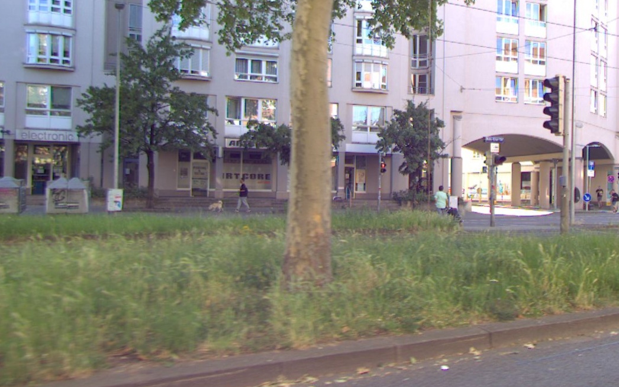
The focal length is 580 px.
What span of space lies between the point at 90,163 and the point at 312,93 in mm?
30745

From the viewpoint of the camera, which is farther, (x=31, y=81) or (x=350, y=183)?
(x=350, y=183)

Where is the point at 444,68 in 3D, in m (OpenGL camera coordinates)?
(9.12, 8.10, -38.44)

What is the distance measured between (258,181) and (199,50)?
8714mm

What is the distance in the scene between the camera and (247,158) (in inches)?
1641

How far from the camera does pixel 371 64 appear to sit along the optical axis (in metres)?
37.1

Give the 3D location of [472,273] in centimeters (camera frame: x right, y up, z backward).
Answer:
(193, -90, -673)

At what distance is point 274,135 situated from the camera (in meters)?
30.9

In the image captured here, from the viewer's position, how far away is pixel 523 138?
1750 inches

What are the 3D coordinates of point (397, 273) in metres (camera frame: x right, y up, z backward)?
(0.99, -0.86, -6.48)

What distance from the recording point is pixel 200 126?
3550 cm

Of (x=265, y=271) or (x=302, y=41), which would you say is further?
(x=265, y=271)

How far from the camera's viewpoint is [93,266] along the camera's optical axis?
6.54 m

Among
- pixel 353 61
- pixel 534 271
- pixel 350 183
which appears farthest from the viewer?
pixel 350 183

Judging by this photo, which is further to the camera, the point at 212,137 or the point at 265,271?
the point at 212,137

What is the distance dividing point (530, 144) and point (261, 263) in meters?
42.7

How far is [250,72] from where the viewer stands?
36.2 meters

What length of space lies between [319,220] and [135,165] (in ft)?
122

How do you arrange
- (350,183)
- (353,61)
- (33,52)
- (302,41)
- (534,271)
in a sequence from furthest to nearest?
(350,183)
(353,61)
(33,52)
(534,271)
(302,41)

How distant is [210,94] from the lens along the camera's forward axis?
3549 centimetres

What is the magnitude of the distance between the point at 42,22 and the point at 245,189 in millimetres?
14049

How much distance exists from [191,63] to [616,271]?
31.1 meters

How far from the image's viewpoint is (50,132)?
33801mm
